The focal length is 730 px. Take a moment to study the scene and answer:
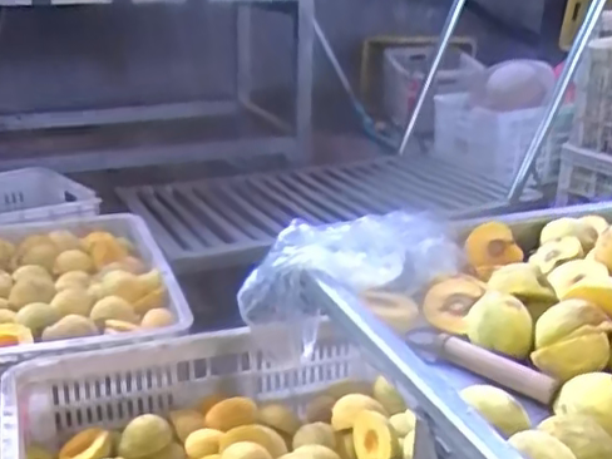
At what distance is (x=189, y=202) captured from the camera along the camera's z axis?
204.5 cm

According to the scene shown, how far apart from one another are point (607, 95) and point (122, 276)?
127.9 cm

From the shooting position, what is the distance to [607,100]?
1.840 metres

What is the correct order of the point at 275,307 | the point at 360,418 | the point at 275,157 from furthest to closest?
the point at 275,157
the point at 360,418
the point at 275,307

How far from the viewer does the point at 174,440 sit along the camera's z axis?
34.70 inches

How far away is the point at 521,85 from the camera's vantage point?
2.530m

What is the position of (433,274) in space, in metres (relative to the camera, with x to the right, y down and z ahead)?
(0.131, 0.046, 0.764)

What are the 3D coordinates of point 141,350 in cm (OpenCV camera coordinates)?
(-21.8, 16.0, 96.0)

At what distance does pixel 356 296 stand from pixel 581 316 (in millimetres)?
201

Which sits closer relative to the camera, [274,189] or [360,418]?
[360,418]

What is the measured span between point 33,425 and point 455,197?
170.4cm

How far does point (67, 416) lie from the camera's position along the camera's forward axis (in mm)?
952

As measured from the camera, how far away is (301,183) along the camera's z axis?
229.3cm

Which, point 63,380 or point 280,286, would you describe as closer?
point 280,286

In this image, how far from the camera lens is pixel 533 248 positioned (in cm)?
85.2

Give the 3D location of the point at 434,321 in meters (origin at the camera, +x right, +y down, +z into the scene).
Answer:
(0.122, 0.088, 0.708)

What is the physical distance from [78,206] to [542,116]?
1.372m

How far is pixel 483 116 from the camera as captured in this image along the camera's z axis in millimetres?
2652

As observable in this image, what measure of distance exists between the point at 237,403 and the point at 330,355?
180mm

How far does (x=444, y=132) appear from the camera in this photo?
2715mm

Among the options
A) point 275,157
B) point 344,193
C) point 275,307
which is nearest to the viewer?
point 275,307

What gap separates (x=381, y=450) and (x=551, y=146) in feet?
5.236

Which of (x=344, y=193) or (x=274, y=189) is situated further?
(x=344, y=193)
